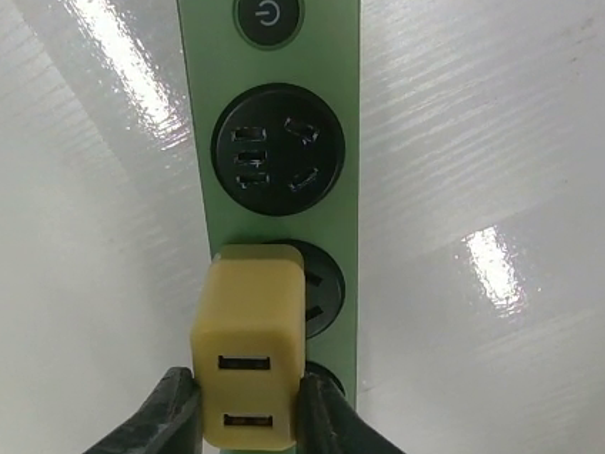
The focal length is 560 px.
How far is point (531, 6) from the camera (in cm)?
15.9
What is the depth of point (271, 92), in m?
0.14
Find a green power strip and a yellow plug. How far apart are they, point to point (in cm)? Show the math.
Green power strip: pixel (258, 30), depth ≈ 13.8 cm
Yellow plug: pixel (248, 324), depth ≈ 12.9 cm
Difference across the image ≈ 7.2 cm
Depth difference = 13.8 - 12.9 = 0.9 cm
Straight-line distance = sqrt(difference across the image^2 + depth difference^2) = sqrt(7.2^2 + 0.9^2) = 7.3 cm
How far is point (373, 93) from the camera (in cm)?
17.3
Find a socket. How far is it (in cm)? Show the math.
Position in the image: (277, 134)
Opposite edges: (230, 196), (324, 102)
Size in pixels = sqrt((324 - 230)^2 + (196 - 102)^2) = 133 px
Real size ≈ 3.6 cm
Distance from the camera = focal length * real size / size in pixels = 560 * 3.6 / 133 = 15.2 cm
